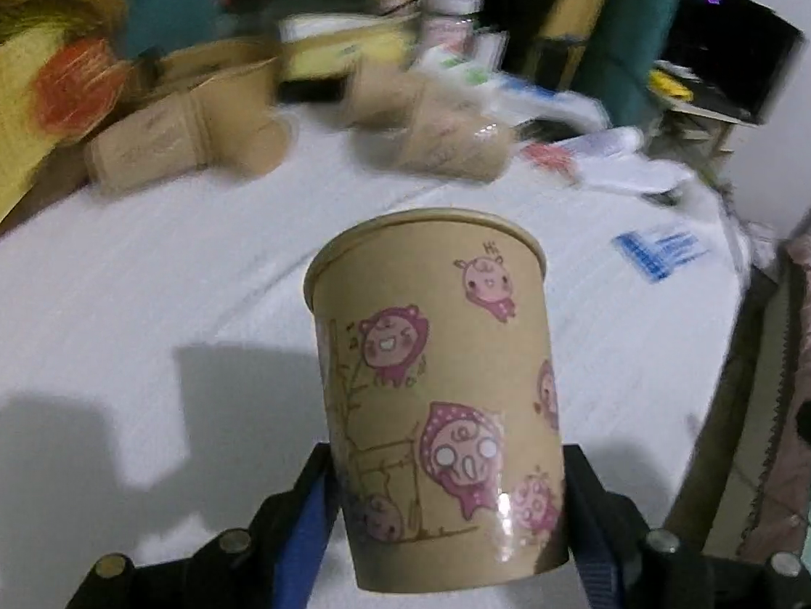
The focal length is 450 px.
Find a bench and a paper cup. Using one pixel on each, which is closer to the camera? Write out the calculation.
Bench: pixel (124, 308), depth ≈ 22.1 cm
Paper cup: pixel (436, 402), depth ≈ 9.0 cm
Comparison: 9.0 < 22.1
Answer: paper cup
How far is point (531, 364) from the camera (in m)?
0.102
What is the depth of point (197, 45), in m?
0.359
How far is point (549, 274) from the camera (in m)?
0.312
